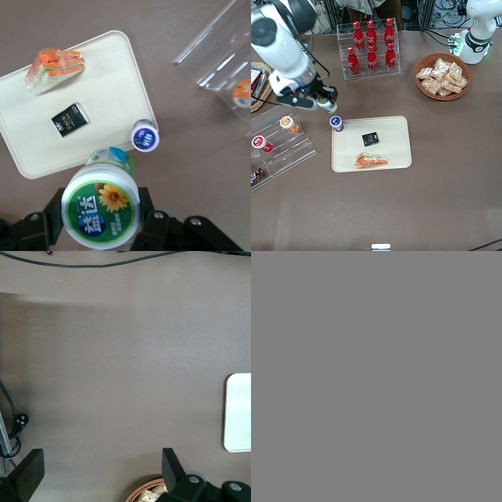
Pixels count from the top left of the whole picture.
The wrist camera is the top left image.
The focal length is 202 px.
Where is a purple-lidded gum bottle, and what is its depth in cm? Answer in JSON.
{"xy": [145, 136], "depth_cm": 39.6}
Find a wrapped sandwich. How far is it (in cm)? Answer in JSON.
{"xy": [55, 66], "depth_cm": 38.1}
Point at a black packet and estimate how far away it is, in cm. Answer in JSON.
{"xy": [70, 119], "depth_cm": 46.2}
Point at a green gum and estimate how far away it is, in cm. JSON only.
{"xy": [100, 206], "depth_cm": 13.0}
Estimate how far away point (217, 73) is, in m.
0.434
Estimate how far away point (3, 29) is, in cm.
46.4
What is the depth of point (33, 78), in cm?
42.4
